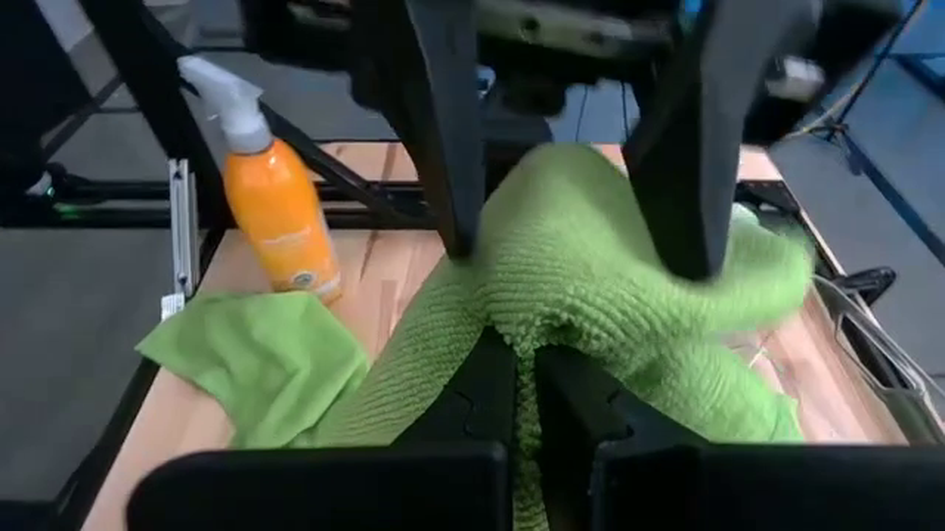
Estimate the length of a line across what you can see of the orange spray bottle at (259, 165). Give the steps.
True size ≈ 22.3 cm
Endpoints: (222, 69), (308, 290)
Size in the image = sqrt((308 - 222)^2 + (290 - 69)^2) = 237 px
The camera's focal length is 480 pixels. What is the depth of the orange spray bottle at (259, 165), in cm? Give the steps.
Depth = focal length * true size / size in the image = 480 * 22.3 / 237 = 45.2 cm
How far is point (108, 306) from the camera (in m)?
1.546
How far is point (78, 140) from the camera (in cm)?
220.1
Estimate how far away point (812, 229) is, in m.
0.609
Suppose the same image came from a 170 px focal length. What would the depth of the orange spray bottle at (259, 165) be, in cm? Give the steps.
Depth = focal length * true size / size in the image = 170 * 22.3 / 237 = 16.0 cm
